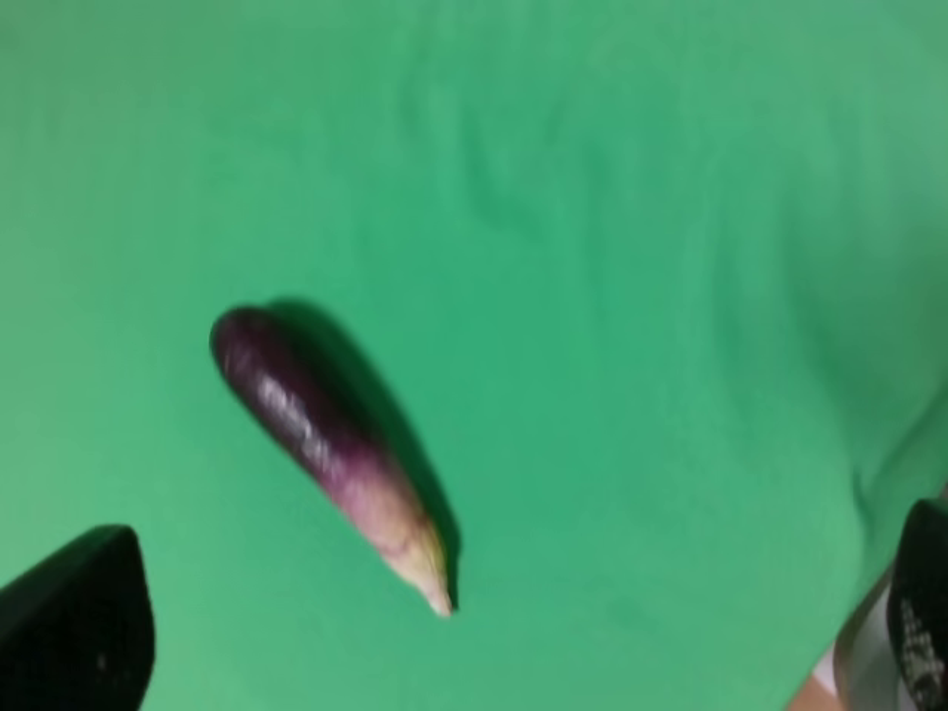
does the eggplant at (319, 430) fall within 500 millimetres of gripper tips yes
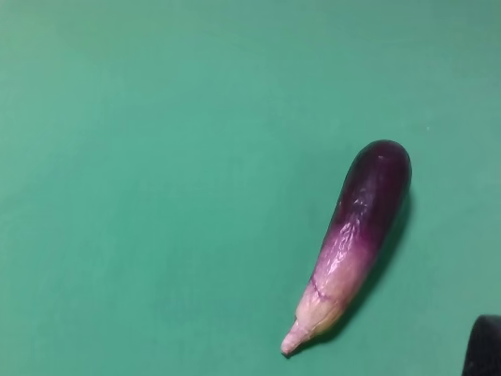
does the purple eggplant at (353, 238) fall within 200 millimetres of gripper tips no
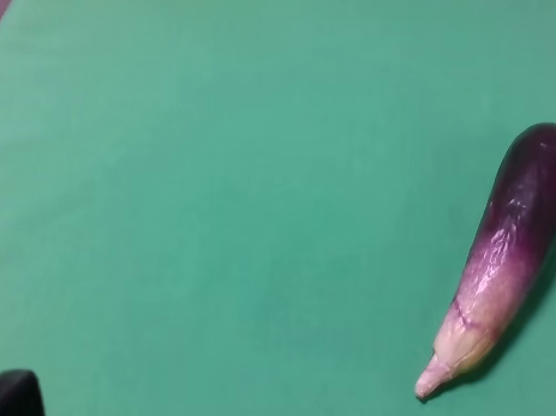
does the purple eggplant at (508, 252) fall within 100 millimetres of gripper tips no
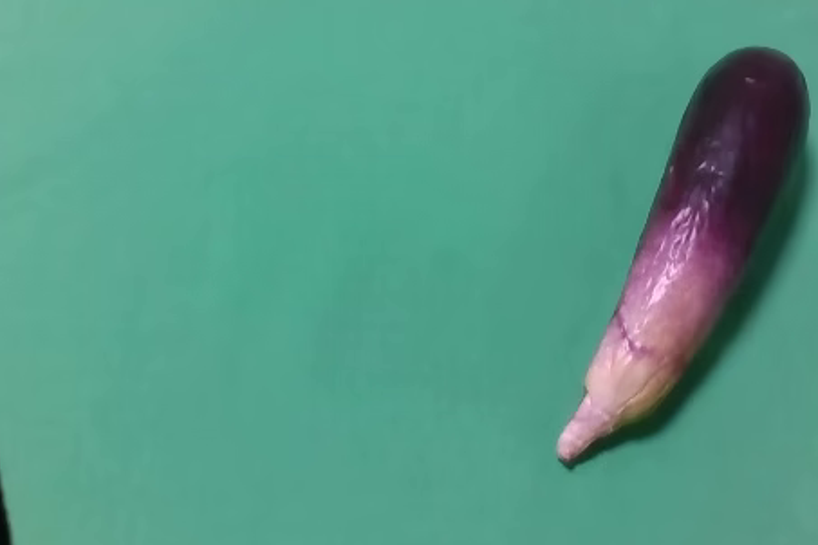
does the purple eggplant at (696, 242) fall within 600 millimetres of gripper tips yes
